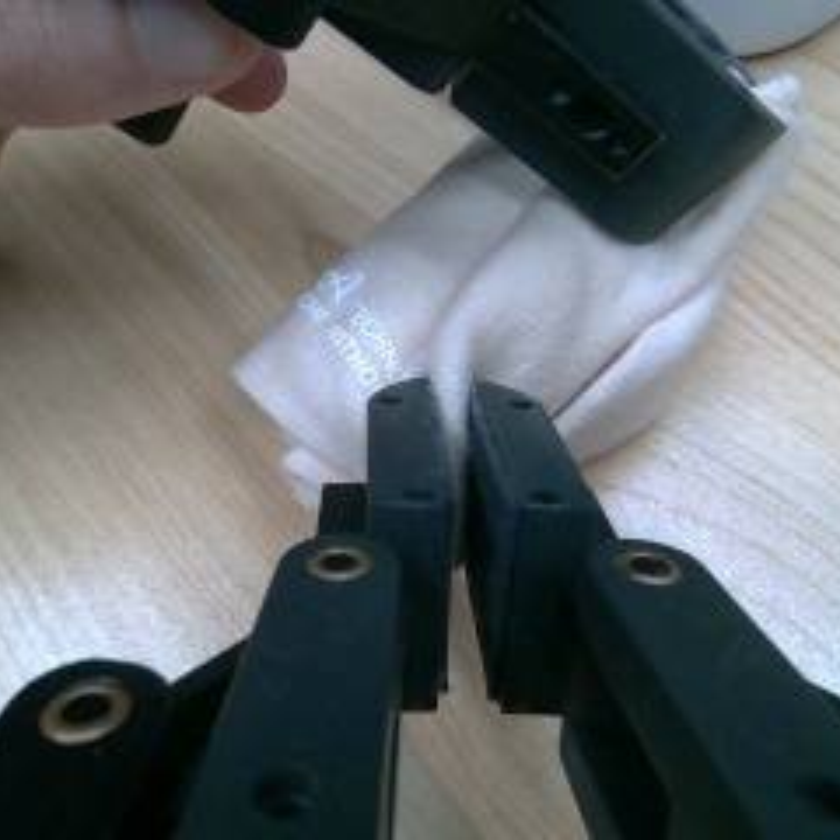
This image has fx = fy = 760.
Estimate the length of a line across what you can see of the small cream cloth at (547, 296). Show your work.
True size ≈ 7.4 cm
Opposite edges: (240, 360), (733, 258)
Size in pixels = √((733 - 240)² + (360 - 258)²) = 503 px
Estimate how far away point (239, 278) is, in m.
0.15
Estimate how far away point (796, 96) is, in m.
0.11
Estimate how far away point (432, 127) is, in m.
0.17
